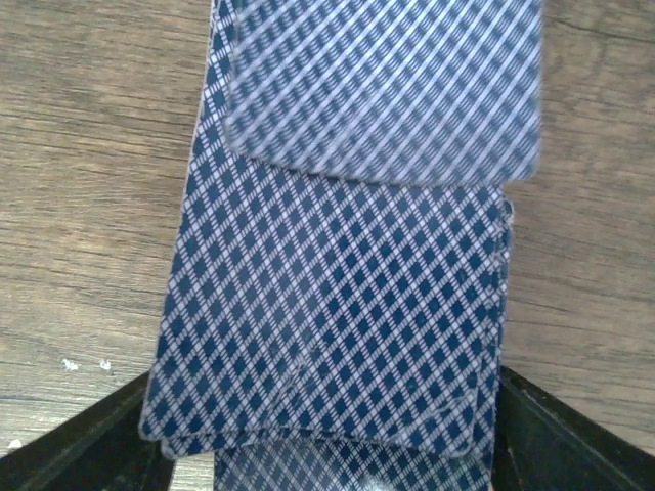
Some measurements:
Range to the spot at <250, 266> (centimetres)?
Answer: 7.3 cm.
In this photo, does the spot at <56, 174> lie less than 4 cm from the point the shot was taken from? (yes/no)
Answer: no
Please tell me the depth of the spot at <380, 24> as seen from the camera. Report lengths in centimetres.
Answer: Looks like 8.0 cm.
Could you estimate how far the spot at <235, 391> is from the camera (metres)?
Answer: It's roughly 0.069 m from the lens.
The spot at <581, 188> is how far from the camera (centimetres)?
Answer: Estimated at 9.7 cm.
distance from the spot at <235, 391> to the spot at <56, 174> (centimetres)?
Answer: Roughly 6.8 cm in a straight line.
